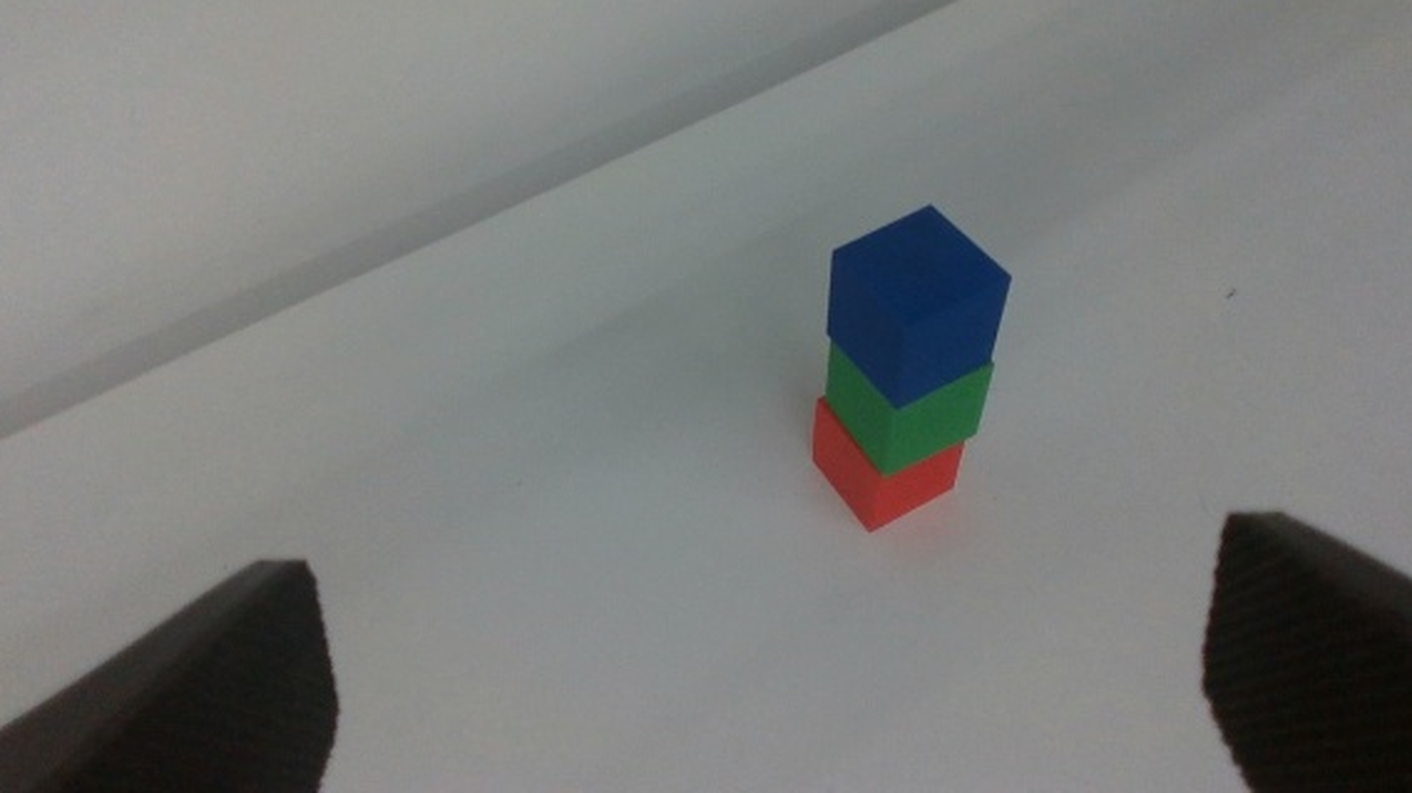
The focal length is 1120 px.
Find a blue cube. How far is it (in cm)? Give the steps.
Position in the image: (921, 284)
Endpoints: (836, 344), (996, 264)
Apparent size = sqrt((996 - 836)^2 + (344 - 264)^2) = 179 px
Real size: about 7.2 cm
Depth = focal length * real size / apparent size = 1120 * 7.2 / 179 = 45.1 cm
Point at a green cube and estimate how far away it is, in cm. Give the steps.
Position in the image: (903, 433)
Endpoints: (831, 405), (979, 424)
Apparent size = sqrt((979 - 831)^2 + (424 - 405)^2) = 149 px
Real size: about 6.4 cm
Depth = focal length * real size / apparent size = 1120 * 6.4 / 149 = 48.1 cm
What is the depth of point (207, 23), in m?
0.568
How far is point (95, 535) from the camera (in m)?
0.536
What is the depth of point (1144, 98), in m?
0.706
